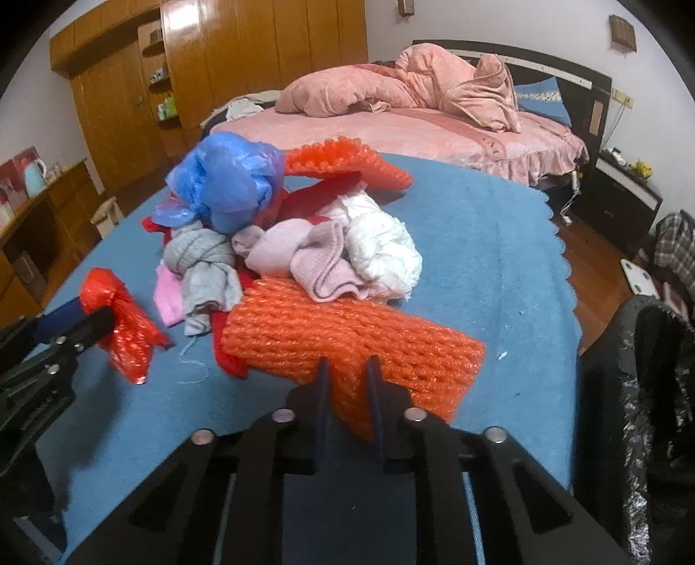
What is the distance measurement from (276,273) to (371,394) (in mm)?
90

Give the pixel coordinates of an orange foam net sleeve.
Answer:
[348, 335]

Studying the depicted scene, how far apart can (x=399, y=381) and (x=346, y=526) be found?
7.2cm

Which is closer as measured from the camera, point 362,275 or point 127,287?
point 362,275

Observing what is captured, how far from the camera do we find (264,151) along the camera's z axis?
134 mm

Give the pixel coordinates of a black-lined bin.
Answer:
(643,391)

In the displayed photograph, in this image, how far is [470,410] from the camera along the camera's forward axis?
0.12m

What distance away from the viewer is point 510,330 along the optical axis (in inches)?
5.64

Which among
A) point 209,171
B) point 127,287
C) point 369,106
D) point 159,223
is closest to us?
point 209,171

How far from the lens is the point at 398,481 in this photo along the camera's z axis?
0.316 ft

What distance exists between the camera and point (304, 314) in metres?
0.13

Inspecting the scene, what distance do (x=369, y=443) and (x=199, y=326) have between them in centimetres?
11.7

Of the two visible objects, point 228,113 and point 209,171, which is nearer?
point 209,171

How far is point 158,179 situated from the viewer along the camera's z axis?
213.8cm

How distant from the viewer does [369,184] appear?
194 mm

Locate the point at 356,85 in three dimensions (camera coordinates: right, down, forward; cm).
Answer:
(3.0, -73.9, 72.0)

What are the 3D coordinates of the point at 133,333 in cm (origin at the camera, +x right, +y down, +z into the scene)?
(-13.8, 2.3, 13.1)

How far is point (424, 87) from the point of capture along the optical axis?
0.84 m

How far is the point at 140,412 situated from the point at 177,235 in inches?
4.66

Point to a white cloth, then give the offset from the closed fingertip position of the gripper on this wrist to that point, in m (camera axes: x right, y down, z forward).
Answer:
(382,244), offset (0.017, -0.065, 0.009)
